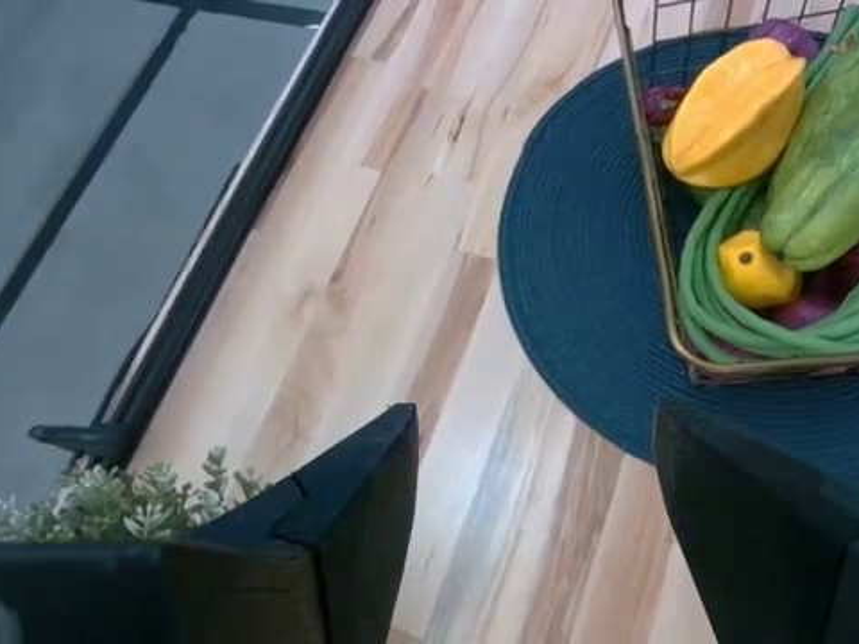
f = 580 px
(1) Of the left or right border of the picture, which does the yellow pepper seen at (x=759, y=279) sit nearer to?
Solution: right
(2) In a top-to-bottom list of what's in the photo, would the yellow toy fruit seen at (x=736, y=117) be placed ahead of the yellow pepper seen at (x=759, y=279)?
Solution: yes
